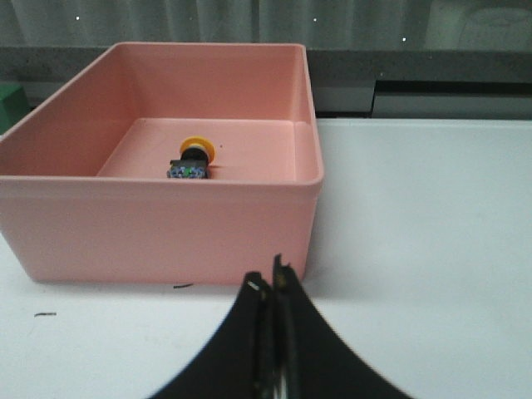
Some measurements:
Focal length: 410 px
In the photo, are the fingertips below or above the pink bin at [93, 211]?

Below

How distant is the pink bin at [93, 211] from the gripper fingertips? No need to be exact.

About 8 inches

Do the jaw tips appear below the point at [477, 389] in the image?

No

